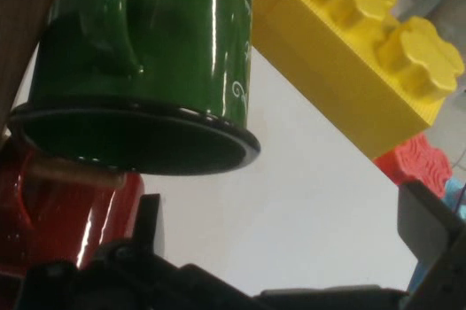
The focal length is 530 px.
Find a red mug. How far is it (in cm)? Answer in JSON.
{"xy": [32, 222], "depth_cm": 25.6}
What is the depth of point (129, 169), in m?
0.23
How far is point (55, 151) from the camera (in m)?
0.22
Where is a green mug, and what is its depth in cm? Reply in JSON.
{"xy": [140, 85], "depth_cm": 15.5}
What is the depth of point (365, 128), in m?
0.90
